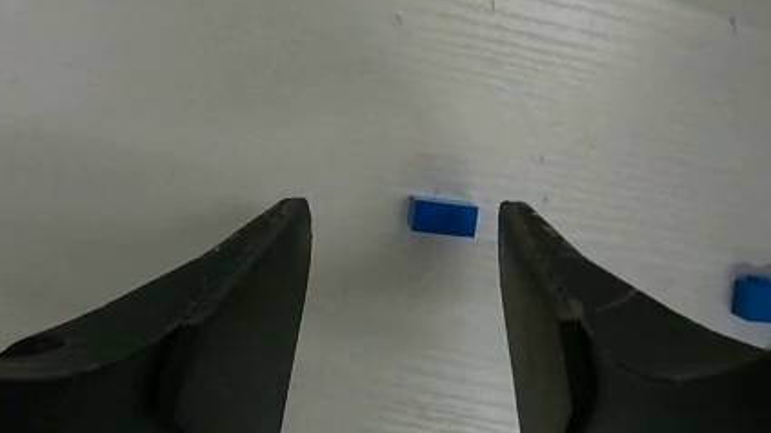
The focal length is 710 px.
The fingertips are 3.0 centimetres off the tabletop.
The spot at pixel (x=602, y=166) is 0.0 centimetres above the tabletop.
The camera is 17.9 centimetres above the tabletop.
